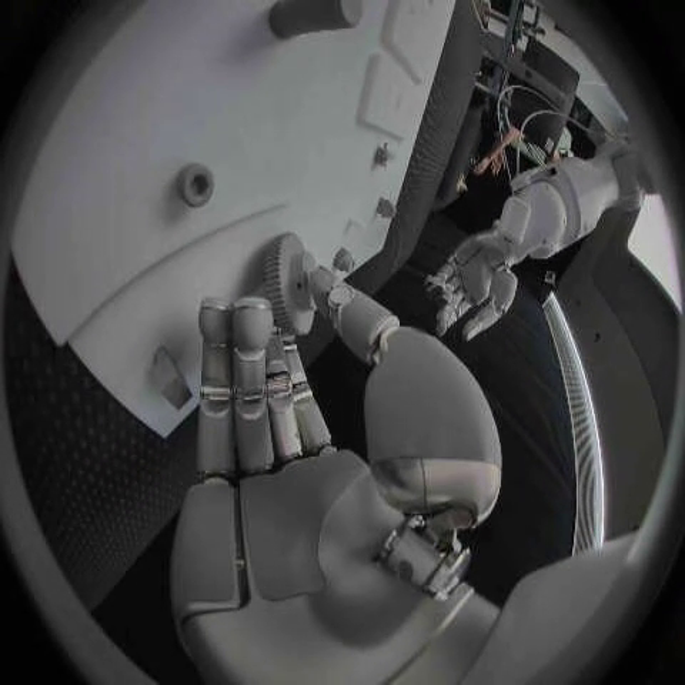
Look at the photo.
From where this photo was taken, how far away is the spot at <474, 251>? Use a full sentence.
The spot at <474, 251> sits 22.1 cm from the camera.
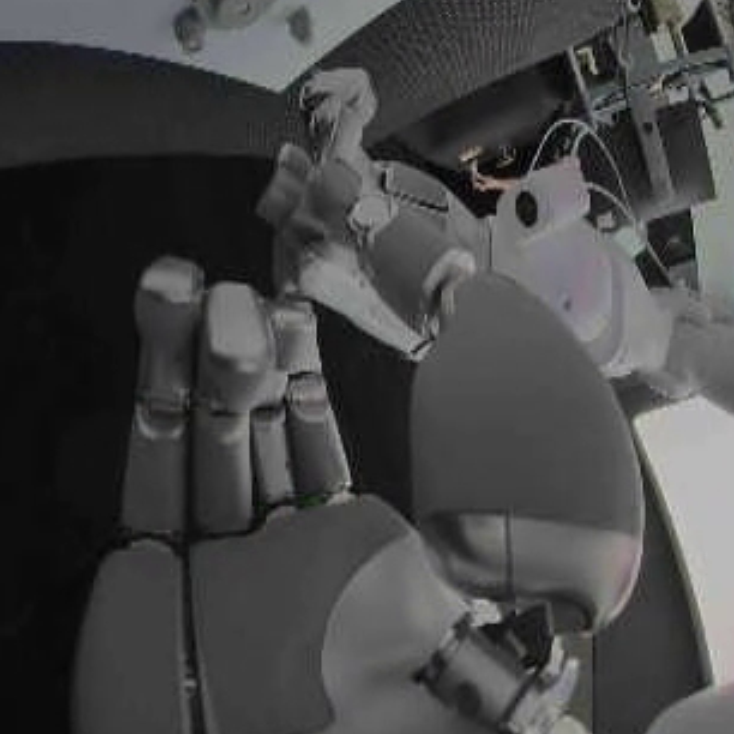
From where this photo was taken, how far away is the spot at <588, 20>? Use a full sentence.
The spot at <588, 20> sits 32.3 cm from the camera.
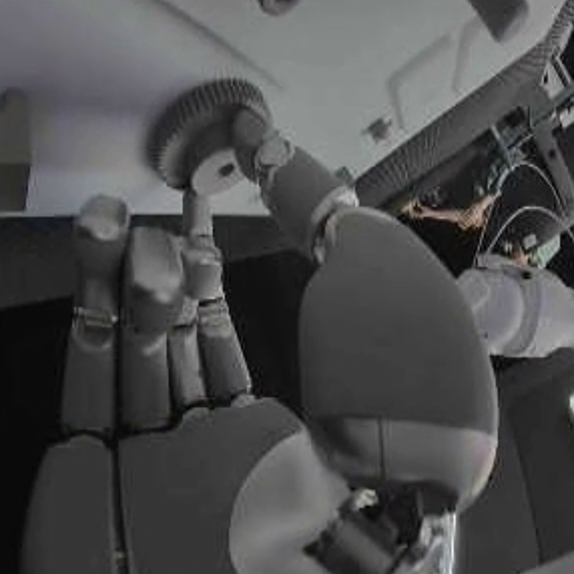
From where this photo was taken, how far away is the toothed gear seen at <199, 127>? Use a full sentence.
The toothed gear seen at <199, 127> sits 10.7 cm from the camera.
